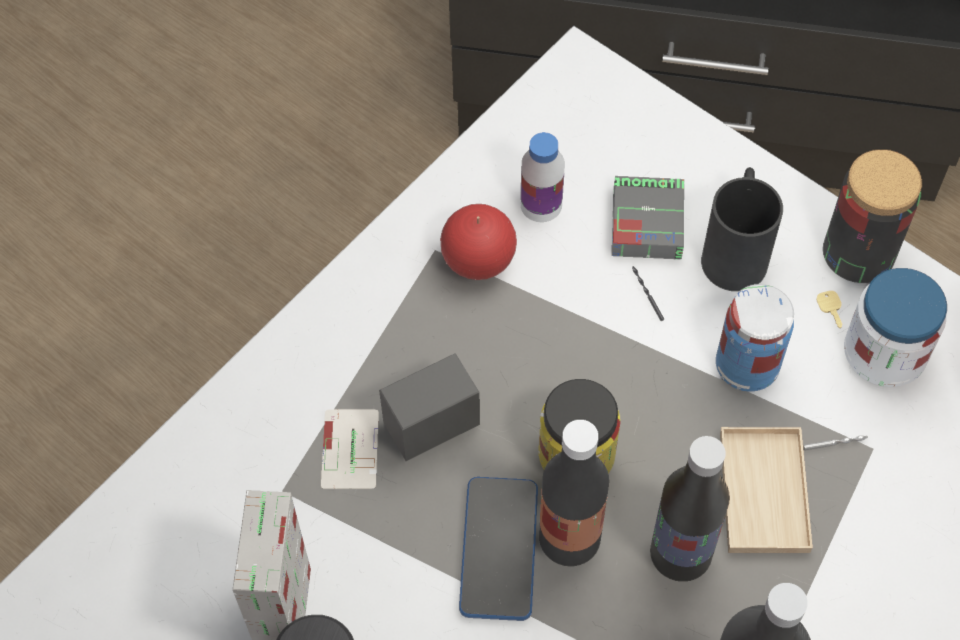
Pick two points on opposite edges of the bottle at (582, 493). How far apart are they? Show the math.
Physical size ≈ 5.8 cm
Endpoints: (542, 490), (607, 495)
Size in the image = √((607 - 542)² + (495 - 490)²) = 65 px
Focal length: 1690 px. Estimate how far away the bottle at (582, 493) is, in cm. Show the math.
Distance from the camera = focal length · physical size / size in the image = 1690 · 5.8 / 65 = 150.8 cm
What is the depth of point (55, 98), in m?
3.061
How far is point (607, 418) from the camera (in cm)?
159.1
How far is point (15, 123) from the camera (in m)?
3.035
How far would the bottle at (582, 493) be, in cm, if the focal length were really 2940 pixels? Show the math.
Distance from the camera = focal length · physical size / size in the image = 2940 · 5.8 / 65 = 262.3 cm
